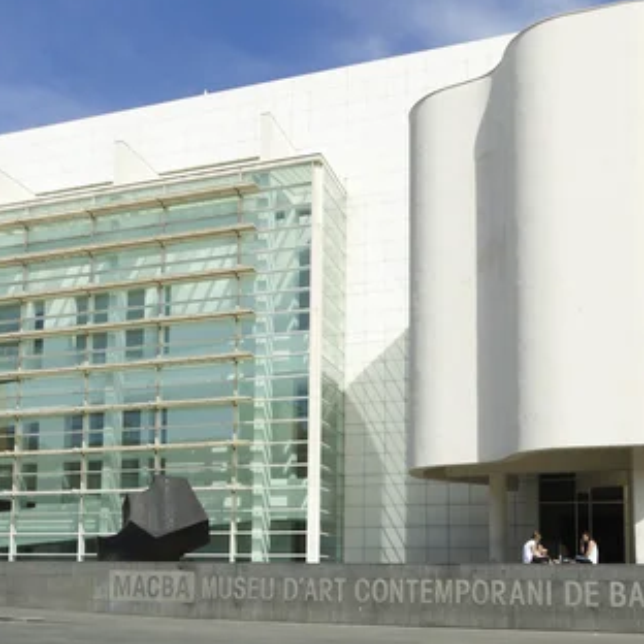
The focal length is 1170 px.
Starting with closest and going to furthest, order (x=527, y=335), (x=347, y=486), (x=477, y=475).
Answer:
(x=527, y=335), (x=477, y=475), (x=347, y=486)

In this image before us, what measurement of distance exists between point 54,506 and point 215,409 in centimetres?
620

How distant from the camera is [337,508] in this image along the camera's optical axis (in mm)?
36277

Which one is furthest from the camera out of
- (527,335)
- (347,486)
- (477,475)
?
(347,486)

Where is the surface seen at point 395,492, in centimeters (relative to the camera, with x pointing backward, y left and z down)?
(-3603, -224, 521)

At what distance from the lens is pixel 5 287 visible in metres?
38.6

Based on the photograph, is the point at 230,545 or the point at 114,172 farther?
the point at 114,172

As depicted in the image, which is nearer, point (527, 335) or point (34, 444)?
point (527, 335)

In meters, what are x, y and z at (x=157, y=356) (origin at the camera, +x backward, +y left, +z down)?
(-35.81, 5.02, 1.04)

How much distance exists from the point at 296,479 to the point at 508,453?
9.56 metres

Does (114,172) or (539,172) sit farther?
(114,172)

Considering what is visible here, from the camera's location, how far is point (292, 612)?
77.3 feet

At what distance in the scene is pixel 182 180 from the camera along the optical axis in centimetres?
3635

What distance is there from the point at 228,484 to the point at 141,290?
278 inches

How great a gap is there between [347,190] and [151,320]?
7.92 metres

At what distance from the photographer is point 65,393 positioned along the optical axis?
36.8 meters

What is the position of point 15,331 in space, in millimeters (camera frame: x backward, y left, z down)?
(-38311, 10048, 300)

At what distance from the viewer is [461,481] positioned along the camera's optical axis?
108 feet

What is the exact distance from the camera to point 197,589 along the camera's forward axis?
24599 millimetres

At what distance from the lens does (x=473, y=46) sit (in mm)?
37092

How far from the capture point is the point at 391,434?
3613cm

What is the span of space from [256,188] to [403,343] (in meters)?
6.62

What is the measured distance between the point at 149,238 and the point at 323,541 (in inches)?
419
